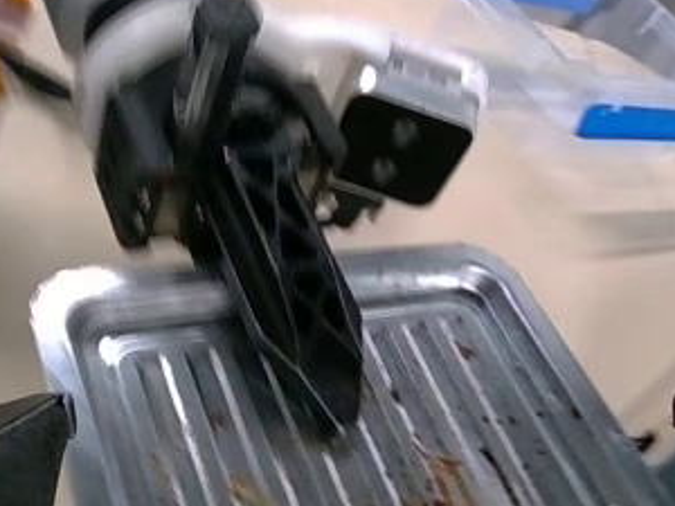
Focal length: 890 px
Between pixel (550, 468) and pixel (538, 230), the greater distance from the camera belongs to pixel (538, 230).
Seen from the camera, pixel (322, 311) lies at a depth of 21.8 cm.
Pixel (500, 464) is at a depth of 24.6 cm.
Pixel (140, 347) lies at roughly 22.4 cm from the camera.
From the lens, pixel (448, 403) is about 25.3 cm away.
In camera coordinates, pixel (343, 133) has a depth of 25.9 cm.
